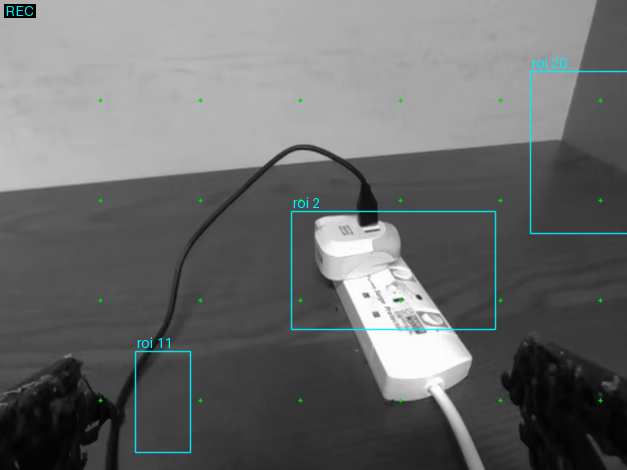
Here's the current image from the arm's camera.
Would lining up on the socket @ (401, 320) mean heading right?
Yes.

